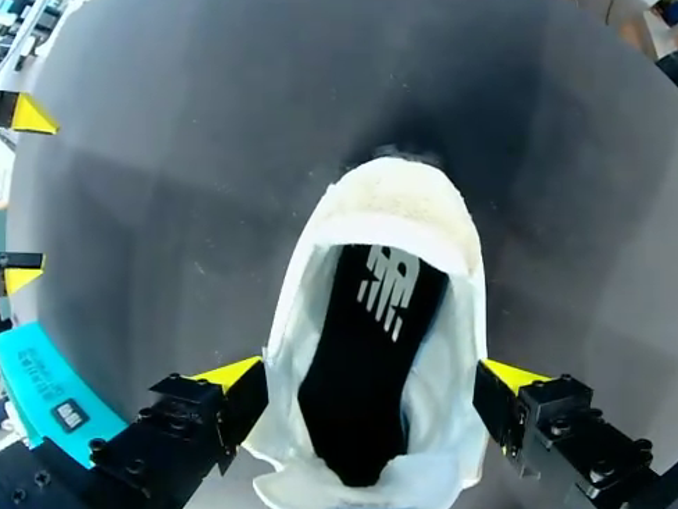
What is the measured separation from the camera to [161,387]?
67 millimetres

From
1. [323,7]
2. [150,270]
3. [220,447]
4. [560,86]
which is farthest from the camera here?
[150,270]

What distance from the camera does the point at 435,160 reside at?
0.18 meters

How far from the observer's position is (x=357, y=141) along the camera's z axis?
0.624 ft

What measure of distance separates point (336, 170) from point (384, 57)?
0.308 feet

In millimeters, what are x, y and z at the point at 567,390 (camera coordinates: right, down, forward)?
(62, 38, 56)

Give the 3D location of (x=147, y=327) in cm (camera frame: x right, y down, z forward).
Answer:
(-19.7, 7.3, 24.9)

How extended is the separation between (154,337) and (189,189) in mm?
152

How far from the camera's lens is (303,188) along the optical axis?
201 millimetres

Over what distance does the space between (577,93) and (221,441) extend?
299 millimetres

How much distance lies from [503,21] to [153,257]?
0.37 metres

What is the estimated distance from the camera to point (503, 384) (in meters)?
0.08

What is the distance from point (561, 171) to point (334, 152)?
0.552ft

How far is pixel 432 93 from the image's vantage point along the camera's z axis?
17.6 cm

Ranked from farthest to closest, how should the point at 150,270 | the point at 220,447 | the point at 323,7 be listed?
the point at 150,270, the point at 323,7, the point at 220,447

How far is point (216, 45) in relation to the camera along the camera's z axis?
20.2 centimetres

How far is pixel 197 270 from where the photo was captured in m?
0.23

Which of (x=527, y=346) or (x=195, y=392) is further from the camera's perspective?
(x=527, y=346)

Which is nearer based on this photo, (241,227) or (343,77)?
(343,77)

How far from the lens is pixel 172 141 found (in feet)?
0.72

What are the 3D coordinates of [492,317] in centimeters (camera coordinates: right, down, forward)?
(10.9, 4.6, 18.6)

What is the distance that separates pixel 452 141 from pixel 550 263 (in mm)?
114
